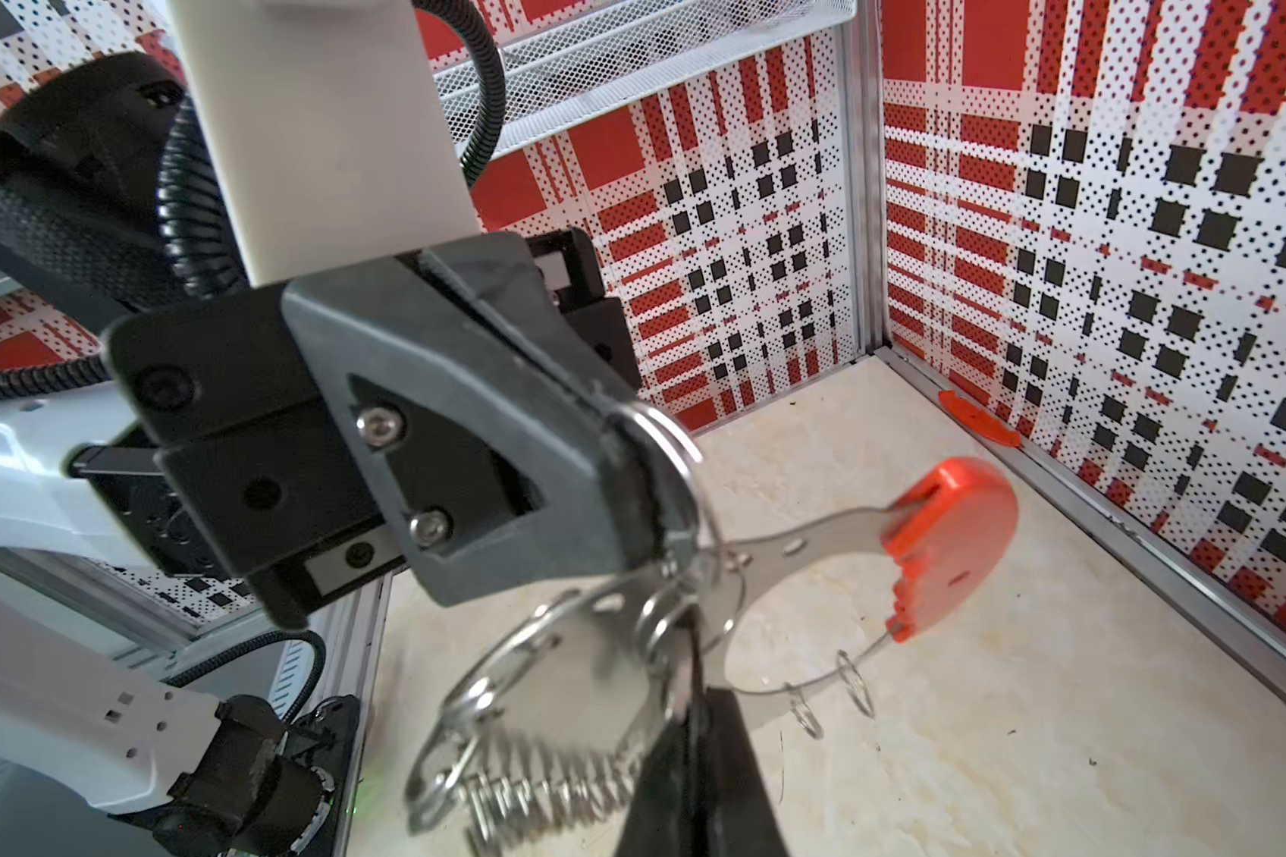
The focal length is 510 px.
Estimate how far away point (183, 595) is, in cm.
66.0
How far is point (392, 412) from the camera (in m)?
0.095
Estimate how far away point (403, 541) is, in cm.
11.0
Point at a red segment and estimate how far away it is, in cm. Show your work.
Location: (603, 140)
Edges: (578, 160), (636, 137)
Size in the image = √((636 - 578)² + (160 - 137)²) = 62 px
Physical size ≈ 6.6 cm
Depth = focal length · physical size / size in the image = 510 · 6.6 / 62 = 54.3 cm
